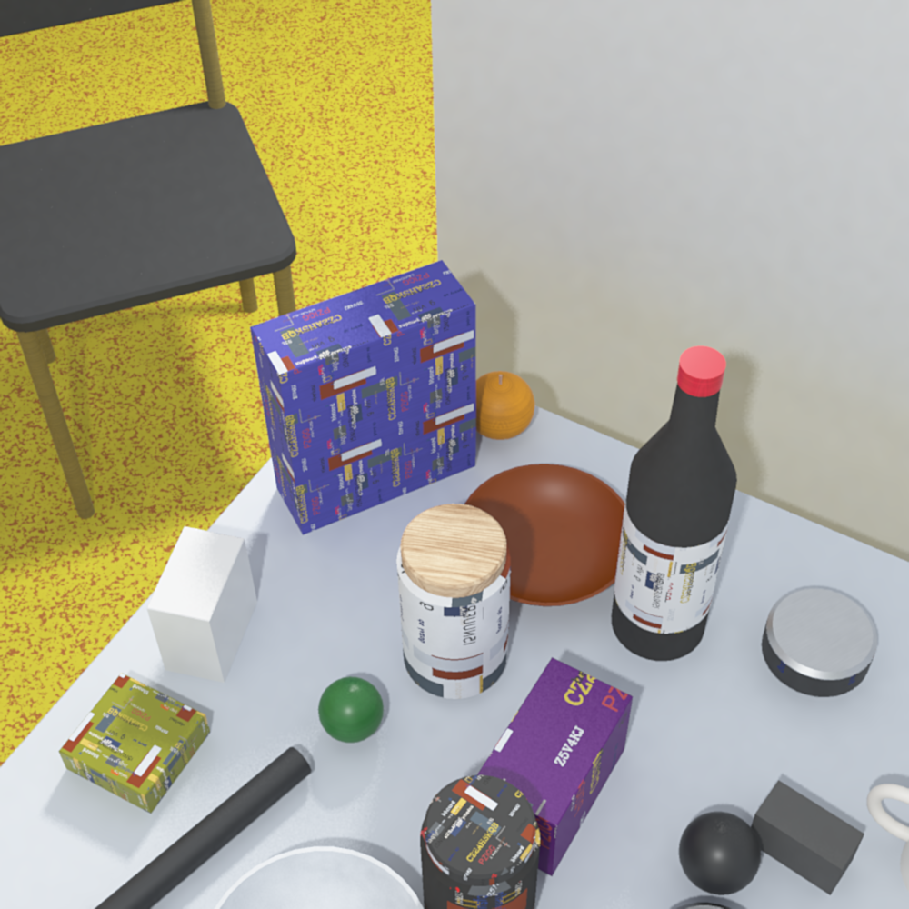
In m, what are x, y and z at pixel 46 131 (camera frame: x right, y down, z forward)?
(-0.867, -0.687, 3.070)

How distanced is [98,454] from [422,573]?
5.183 ft

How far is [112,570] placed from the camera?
7.615 feet

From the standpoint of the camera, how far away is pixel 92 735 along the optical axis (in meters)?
1.075

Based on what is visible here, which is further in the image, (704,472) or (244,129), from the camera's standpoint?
(244,129)

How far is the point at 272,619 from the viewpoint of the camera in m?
1.175

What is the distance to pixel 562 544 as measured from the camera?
3.988ft

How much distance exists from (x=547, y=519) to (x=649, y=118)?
347mm

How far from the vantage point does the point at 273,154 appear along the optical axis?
301.2 centimetres

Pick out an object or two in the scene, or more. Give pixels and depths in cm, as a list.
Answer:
- box (134, 742): 107.1 cm
- ball (719, 853): 98.3 cm

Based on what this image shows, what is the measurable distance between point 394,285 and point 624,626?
324 millimetres

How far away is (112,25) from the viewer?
3.325m

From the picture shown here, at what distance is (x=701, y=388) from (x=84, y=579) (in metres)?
1.584

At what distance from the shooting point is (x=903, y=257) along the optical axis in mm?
1167

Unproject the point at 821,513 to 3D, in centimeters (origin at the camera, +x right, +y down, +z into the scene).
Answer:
(36.2, 5.8, 142.6)

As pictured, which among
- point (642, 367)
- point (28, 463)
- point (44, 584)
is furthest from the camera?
point (28, 463)

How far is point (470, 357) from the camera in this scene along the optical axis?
116.9 centimetres

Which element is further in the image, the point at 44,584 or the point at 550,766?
the point at 44,584
